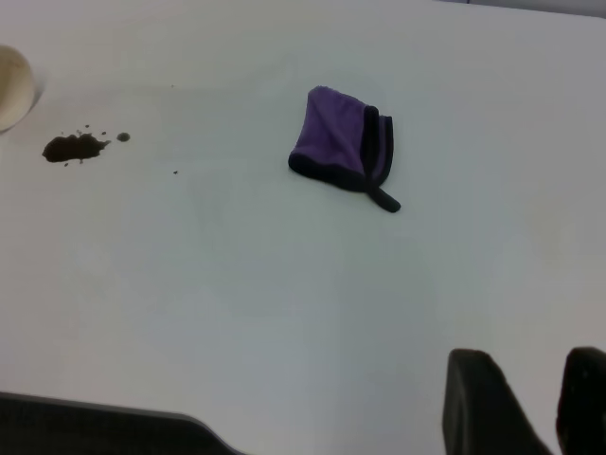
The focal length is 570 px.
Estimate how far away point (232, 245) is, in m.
0.553
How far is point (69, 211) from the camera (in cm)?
57.0
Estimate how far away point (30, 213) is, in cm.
56.9
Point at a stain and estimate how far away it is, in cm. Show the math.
Pixel: (72, 147)
Edge pixels: (43, 150), (107, 144)
Apparent size = √((107 - 43)² + (150 - 144)²) = 64 px
Actual size ≈ 6.6 cm
Distance from the camera = focal length · actual size / apparent size = 570 · 6.6 / 64 = 58.8 cm
